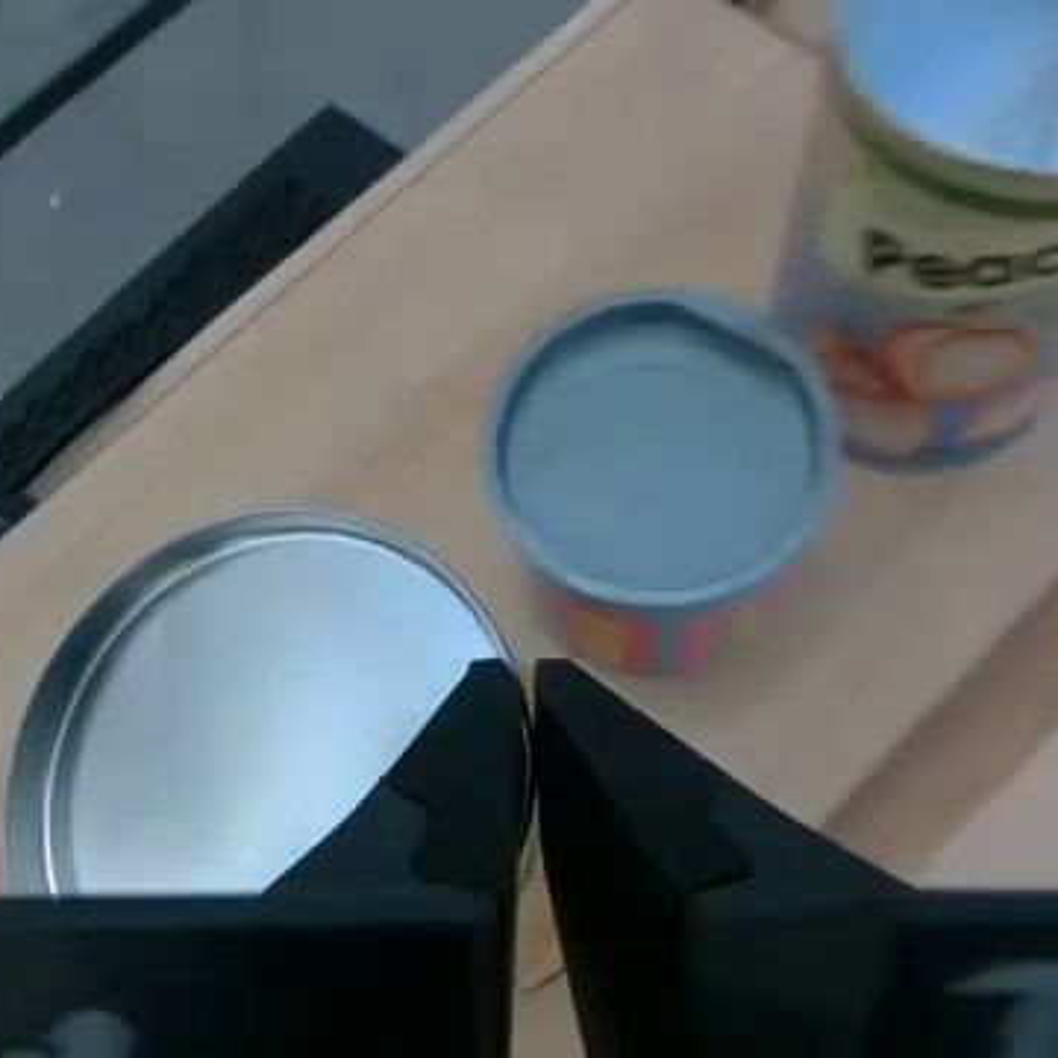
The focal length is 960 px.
How wide is the blue can at [662, 474], so I know how far to open the claw, in metres? No need to be exact. -> 0.06 meters
Distance from camera: which is greater, the peach-labelled can at [1033, 207] or the blue can at [662, 474]? -> The blue can
